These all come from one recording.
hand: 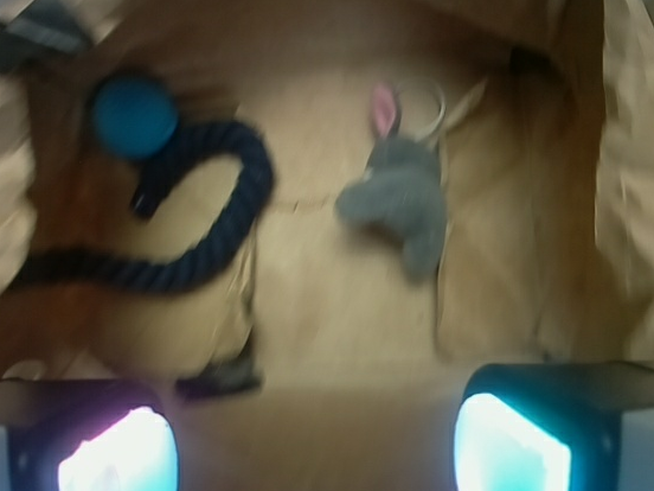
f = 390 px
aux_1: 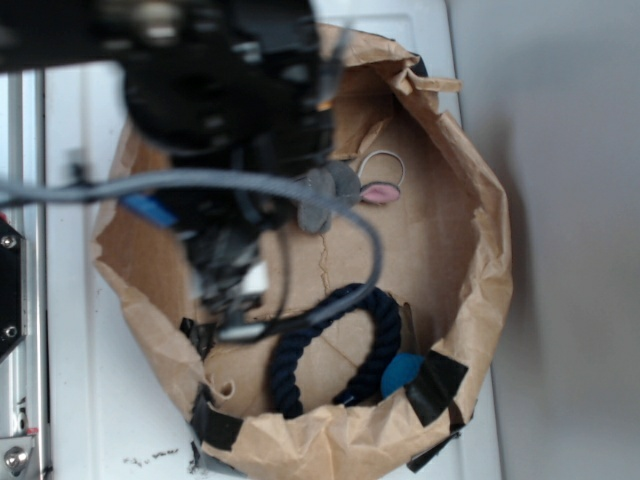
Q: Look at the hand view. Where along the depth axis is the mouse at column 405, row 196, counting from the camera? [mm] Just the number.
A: 176
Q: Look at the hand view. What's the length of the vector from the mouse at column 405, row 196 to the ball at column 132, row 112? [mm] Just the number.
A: 141
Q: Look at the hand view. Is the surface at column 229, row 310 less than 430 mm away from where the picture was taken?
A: Yes.
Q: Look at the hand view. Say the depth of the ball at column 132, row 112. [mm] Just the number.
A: 190
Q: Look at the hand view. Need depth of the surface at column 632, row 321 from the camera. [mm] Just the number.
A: 121
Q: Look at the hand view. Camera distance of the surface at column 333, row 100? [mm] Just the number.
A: 223
